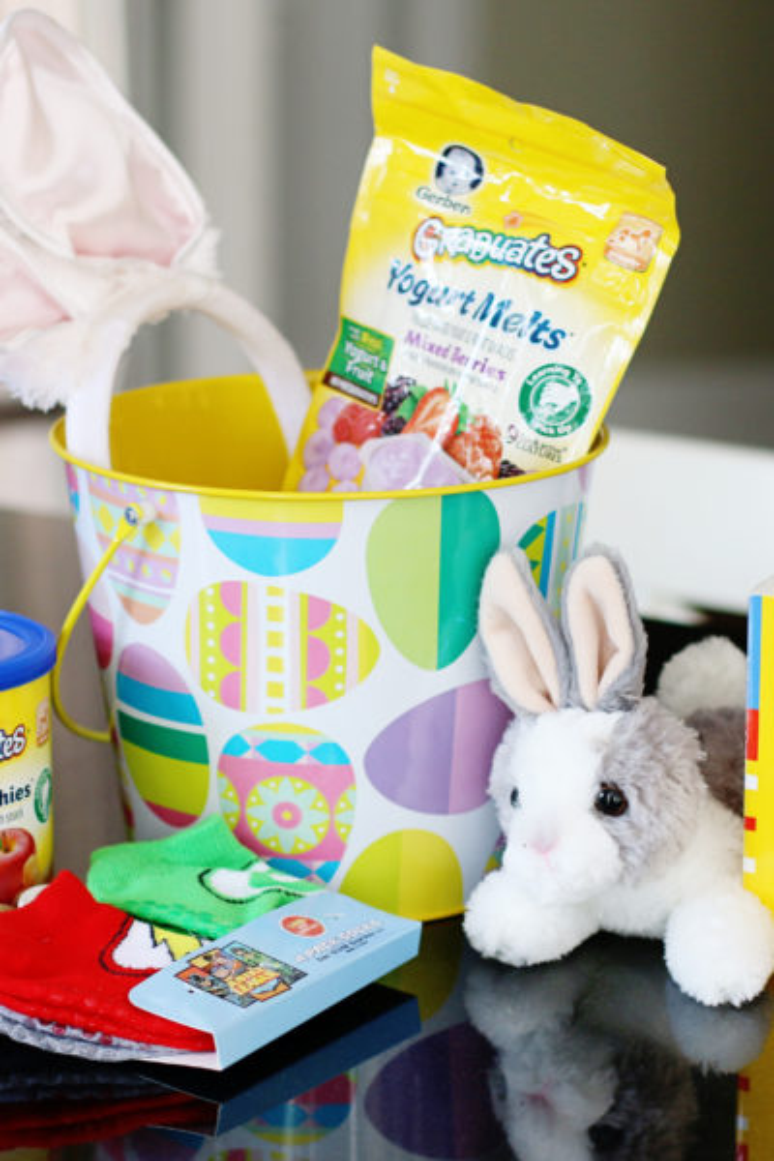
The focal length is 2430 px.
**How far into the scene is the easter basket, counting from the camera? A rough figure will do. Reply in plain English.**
In camera coordinates, the easter basket has a depth of 0.94 m.

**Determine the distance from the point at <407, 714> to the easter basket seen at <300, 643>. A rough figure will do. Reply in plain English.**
Measured in 3D, the distance from the point at <407, 714> to the easter basket seen at <300, 643> is 0.05 m.

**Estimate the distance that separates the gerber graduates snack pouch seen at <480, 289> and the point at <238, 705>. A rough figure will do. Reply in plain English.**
distance from the gerber graduates snack pouch seen at <480, 289> to the point at <238, 705> is roughly 0.20 m

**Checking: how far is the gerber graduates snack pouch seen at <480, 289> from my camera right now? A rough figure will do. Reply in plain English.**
The gerber graduates snack pouch seen at <480, 289> lies at roughly 1.01 m from the camera.

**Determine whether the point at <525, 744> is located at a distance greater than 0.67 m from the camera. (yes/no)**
Yes.

